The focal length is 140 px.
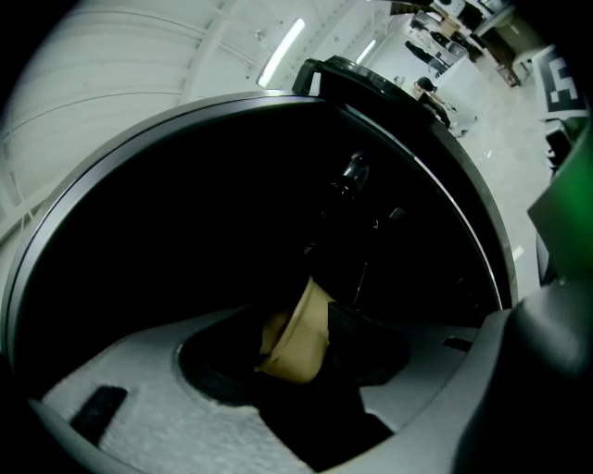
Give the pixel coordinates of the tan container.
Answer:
[296, 335]

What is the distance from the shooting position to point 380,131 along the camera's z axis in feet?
0.38

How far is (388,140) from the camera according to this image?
117 millimetres

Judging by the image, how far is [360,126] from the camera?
0.391ft
